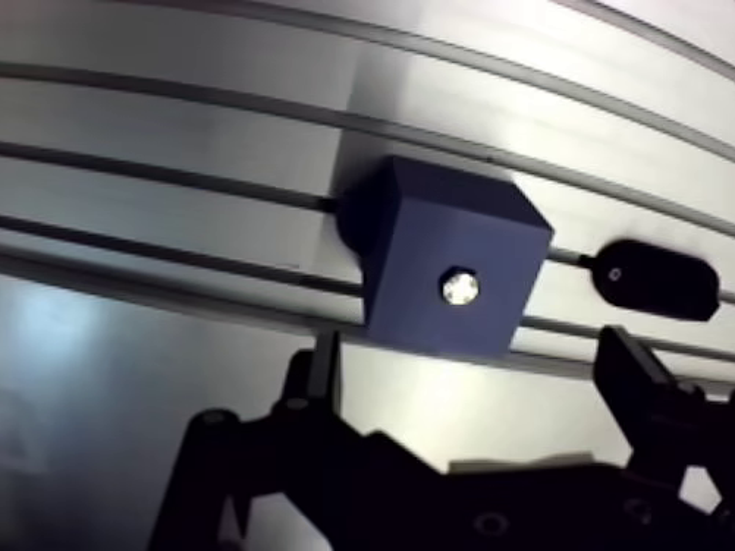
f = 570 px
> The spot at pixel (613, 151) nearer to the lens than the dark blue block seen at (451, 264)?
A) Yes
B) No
B)
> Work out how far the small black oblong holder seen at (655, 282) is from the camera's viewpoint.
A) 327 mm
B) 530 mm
A)
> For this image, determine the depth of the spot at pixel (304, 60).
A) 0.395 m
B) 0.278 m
B)
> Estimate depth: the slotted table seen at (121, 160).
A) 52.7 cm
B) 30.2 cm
B)
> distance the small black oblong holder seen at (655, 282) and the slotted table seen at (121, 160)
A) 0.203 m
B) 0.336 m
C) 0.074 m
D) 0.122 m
B)
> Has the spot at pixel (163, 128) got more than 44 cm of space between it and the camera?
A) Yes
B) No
B)
